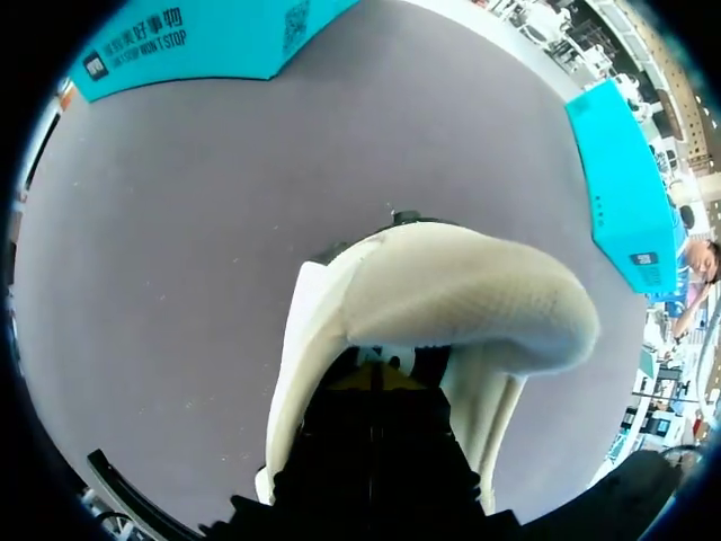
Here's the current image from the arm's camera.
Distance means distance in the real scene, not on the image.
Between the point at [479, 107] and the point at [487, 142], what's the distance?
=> The vector from the point at [479, 107] to the point at [487, 142] has a length of 0.048m.
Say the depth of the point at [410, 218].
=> The picture puts the point at [410, 218] at a depth of 0.149m.
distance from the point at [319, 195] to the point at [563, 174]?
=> The distance of the point at [319, 195] from the point at [563, 174] is about 0.298m.
